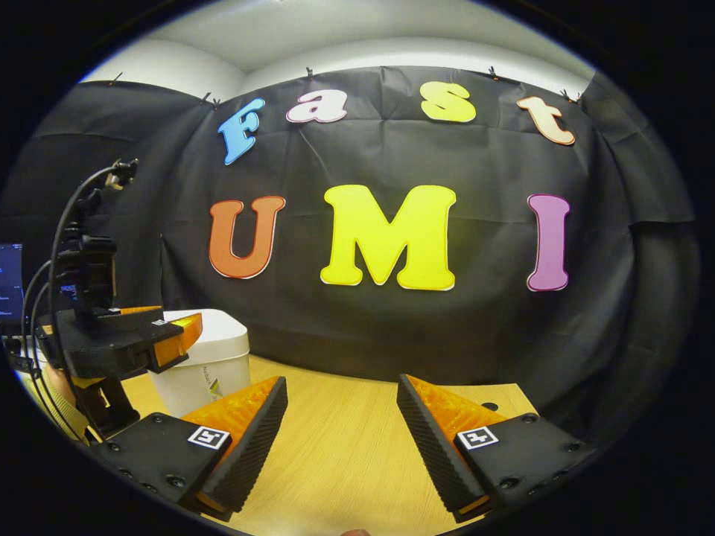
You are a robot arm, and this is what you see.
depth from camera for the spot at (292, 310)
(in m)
approx. 0.707 metres
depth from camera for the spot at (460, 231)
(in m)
approx. 0.594 metres
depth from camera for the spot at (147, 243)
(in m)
approx. 0.675 metres
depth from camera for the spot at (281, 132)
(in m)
approx. 0.729 metres
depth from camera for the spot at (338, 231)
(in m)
approx. 0.664 metres
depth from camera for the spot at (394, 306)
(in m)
approx. 0.633 metres
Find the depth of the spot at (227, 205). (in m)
approx. 0.761 metres
